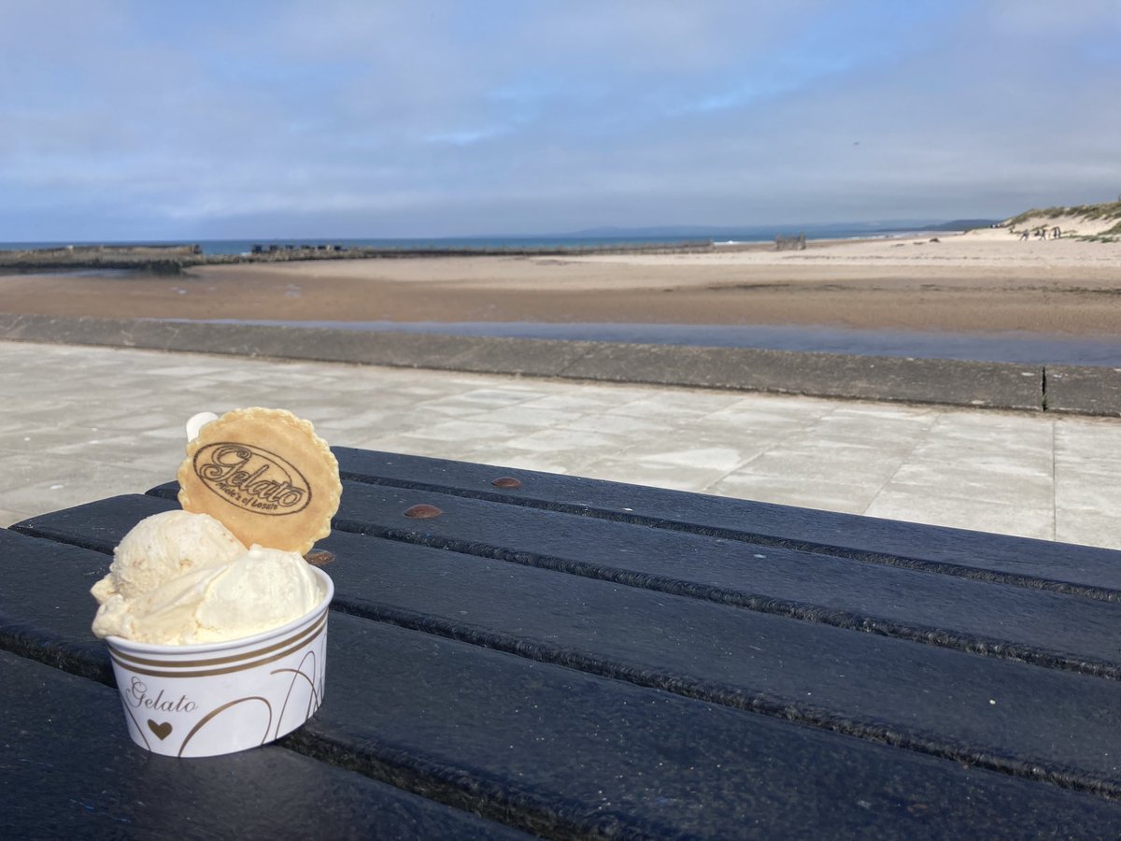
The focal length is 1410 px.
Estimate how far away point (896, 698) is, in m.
0.567
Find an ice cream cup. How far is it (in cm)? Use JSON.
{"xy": [224, 686], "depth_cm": 51.2}
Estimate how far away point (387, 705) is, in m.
0.552
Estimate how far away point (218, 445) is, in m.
0.594
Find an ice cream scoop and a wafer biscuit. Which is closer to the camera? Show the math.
Ice cream scoop: pixel (198, 585), depth: about 52.0 cm
Wafer biscuit: pixel (262, 477), depth: about 58.5 cm
Depths: 52.0 < 58.5
Answer: ice cream scoop
